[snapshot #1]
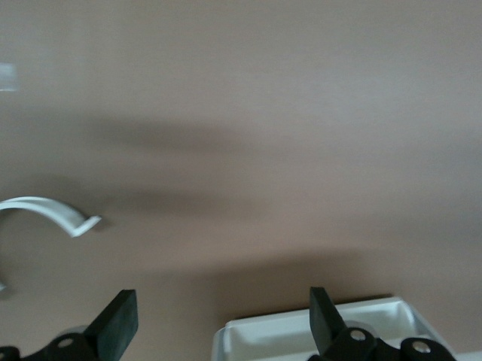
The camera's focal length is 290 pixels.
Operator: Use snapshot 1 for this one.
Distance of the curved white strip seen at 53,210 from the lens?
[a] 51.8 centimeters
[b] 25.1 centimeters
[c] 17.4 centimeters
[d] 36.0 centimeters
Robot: [d] 36.0 centimeters
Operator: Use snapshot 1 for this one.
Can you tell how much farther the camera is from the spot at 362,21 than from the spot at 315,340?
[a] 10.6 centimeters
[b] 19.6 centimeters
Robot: [b] 19.6 centimeters
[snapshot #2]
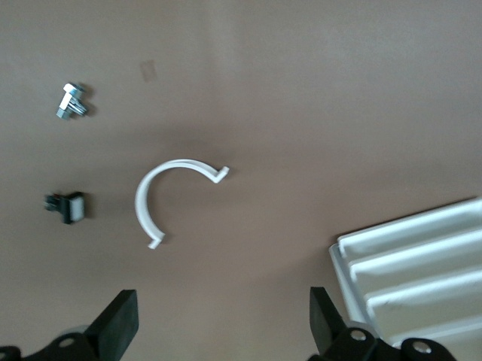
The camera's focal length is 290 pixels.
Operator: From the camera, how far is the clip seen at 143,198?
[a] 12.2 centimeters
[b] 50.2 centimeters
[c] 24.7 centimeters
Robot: [b] 50.2 centimeters
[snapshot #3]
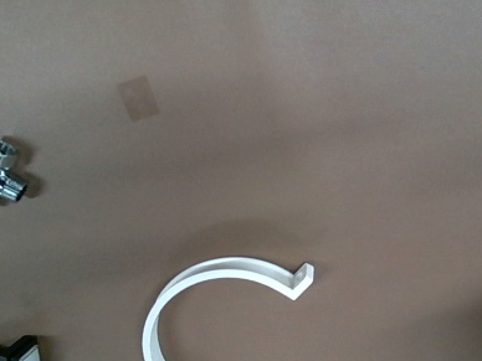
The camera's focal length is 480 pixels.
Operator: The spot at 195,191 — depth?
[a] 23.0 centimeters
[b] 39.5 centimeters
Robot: [b] 39.5 centimeters
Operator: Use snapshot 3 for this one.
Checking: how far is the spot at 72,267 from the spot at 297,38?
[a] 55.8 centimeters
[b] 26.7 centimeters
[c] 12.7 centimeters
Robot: [b] 26.7 centimeters
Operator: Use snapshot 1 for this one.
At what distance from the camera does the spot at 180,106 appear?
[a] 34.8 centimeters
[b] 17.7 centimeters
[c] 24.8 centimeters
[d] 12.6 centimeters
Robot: [a] 34.8 centimeters
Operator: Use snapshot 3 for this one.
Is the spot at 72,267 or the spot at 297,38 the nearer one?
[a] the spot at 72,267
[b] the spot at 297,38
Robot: [b] the spot at 297,38
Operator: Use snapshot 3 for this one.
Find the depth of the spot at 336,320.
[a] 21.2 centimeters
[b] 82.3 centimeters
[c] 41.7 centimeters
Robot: [c] 41.7 centimeters
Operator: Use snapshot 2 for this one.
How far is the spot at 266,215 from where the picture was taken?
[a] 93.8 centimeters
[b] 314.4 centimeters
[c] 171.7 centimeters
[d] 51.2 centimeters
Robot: [d] 51.2 centimeters
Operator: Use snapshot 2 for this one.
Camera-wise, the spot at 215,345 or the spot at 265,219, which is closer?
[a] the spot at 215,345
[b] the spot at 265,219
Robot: [b] the spot at 265,219
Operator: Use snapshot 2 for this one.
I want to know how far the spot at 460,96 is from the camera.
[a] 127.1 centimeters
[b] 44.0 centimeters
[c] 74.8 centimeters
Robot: [b] 44.0 centimeters
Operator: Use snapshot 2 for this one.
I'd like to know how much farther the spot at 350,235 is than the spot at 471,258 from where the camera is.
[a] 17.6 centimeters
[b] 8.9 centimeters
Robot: [b] 8.9 centimeters
